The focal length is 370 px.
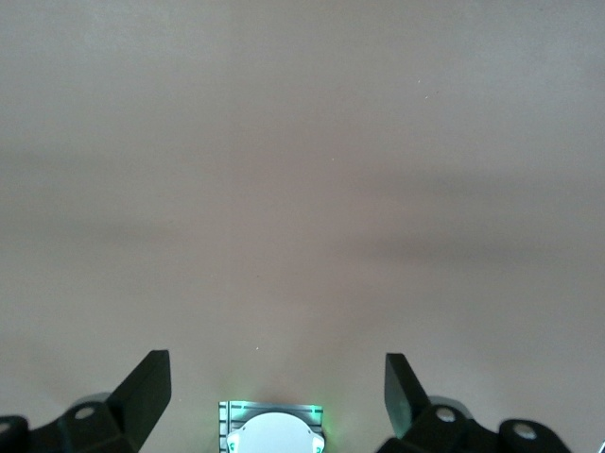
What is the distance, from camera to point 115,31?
0.454 meters

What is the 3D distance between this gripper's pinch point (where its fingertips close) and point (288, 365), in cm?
51.8

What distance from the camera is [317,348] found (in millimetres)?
634

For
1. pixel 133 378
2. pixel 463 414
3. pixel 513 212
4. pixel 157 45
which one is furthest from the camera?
pixel 513 212

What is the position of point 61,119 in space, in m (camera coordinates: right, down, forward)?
(-0.330, -0.148, 0.492)

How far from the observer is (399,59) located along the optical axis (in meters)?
0.468

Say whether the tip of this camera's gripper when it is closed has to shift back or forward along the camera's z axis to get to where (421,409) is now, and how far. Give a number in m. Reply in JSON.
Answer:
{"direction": "back", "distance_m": 0.051}

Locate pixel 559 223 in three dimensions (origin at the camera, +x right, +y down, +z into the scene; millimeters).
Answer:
(385, -7, 549)

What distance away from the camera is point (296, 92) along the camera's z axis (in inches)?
18.97

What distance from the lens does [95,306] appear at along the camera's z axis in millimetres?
602

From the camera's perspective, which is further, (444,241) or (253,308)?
(253,308)

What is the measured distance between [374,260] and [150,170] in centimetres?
35.8

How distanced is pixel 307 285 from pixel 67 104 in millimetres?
426

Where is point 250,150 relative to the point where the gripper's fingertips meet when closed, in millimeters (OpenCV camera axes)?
(-64, -168, 346)

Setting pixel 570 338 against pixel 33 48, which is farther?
pixel 570 338

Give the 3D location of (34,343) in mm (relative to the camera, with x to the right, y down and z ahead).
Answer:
(-469, 202, 628)

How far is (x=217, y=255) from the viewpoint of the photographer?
22.36 inches

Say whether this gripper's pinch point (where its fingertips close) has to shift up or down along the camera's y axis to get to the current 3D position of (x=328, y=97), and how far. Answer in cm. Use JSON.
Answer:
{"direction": "up", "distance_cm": 23.3}

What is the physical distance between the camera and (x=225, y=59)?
18.39 inches

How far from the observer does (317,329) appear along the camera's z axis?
619 millimetres

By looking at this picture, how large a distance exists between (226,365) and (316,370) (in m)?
0.160

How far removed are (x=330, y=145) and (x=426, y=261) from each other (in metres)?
0.238

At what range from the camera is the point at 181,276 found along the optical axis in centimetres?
58.1

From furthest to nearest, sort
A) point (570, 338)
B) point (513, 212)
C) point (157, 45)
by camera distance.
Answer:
point (570, 338) > point (513, 212) > point (157, 45)

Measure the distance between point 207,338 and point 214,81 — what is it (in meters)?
0.413

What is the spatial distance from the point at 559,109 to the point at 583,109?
0.109ft

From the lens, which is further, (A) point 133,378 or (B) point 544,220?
(B) point 544,220
